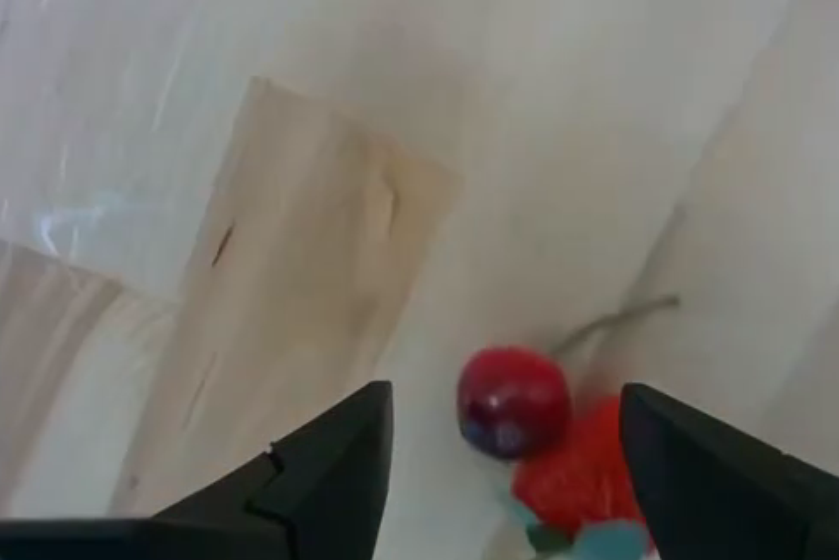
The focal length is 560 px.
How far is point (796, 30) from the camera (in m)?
0.111
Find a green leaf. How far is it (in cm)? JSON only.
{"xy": [546, 538], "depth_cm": 12.1}
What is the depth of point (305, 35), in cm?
10.6
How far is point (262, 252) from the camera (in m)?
0.117
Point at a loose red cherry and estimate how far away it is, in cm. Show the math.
Position in the image: (512, 402)
Edges: (457, 403), (571, 403)
Span in the image = 571 - 457 = 114 px
True span ~ 2.4 cm
Distance from the camera = focal length * true span / span in the image = 560 * 2.4 / 114 = 11.8 cm
